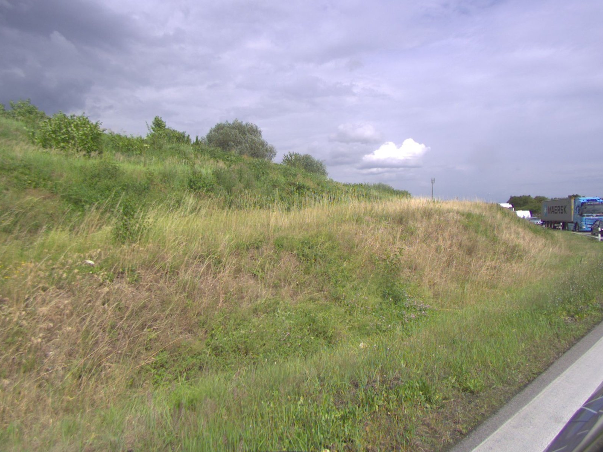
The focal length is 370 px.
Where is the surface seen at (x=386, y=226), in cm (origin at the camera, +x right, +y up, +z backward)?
(275, -3, -1221)

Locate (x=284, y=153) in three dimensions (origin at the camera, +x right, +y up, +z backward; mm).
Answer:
(-3100, 12674, -68110)

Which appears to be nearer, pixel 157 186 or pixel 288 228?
pixel 288 228

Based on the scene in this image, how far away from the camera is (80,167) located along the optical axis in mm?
12078

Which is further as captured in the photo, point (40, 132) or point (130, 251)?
point (40, 132)

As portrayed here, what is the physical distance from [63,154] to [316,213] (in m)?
9.62

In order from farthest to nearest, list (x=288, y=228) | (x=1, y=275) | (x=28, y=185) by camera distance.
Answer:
(x=28, y=185), (x=288, y=228), (x=1, y=275)

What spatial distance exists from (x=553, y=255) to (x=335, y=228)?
1442 centimetres

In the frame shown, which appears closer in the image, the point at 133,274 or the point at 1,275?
the point at 1,275

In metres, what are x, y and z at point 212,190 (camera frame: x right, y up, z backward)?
(-3.52, 1.35, -14.71)

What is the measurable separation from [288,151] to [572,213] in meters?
42.7

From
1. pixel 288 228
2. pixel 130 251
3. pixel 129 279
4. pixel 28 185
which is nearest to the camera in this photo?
pixel 129 279

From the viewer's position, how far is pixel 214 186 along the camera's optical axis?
15.0 meters

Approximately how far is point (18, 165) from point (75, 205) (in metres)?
2.35

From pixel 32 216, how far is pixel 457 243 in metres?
12.6

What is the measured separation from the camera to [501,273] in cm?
1244

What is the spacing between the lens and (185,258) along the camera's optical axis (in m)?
6.10

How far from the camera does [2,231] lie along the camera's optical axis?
8.27 meters

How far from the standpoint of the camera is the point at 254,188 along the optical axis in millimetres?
17190

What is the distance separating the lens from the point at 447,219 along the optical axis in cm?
1572

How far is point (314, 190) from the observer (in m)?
20.0

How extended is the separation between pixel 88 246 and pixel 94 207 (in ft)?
15.5

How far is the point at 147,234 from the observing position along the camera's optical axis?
7169mm
